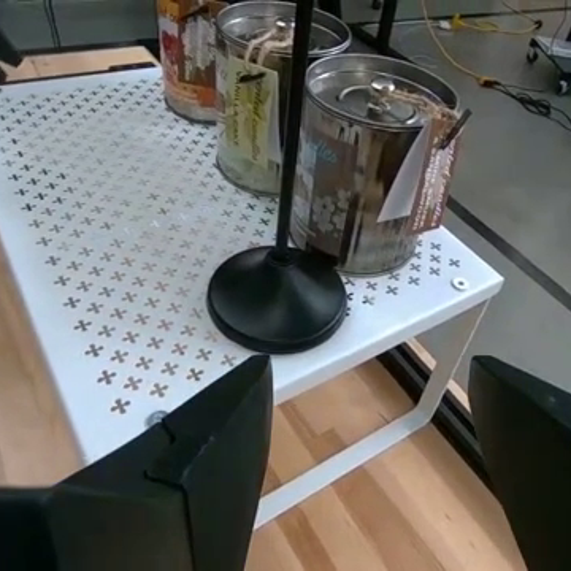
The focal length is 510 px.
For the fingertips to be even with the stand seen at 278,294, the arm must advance 123 mm.
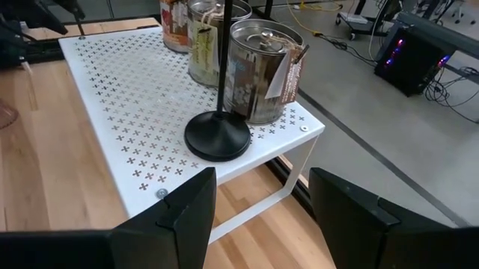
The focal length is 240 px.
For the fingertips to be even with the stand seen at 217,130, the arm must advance 126 mm.
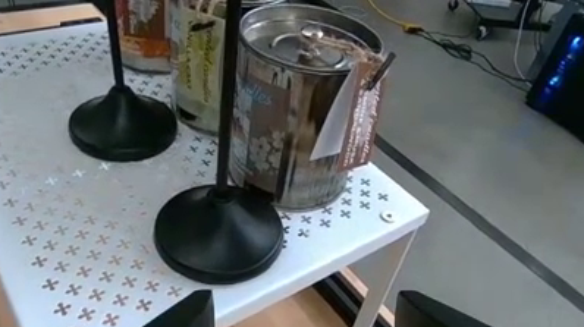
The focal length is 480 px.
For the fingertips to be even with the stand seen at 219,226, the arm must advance 125 mm.
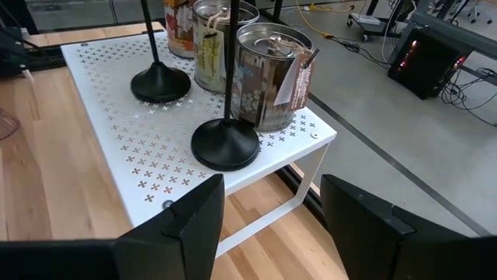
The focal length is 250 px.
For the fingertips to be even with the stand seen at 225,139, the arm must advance 125 mm.
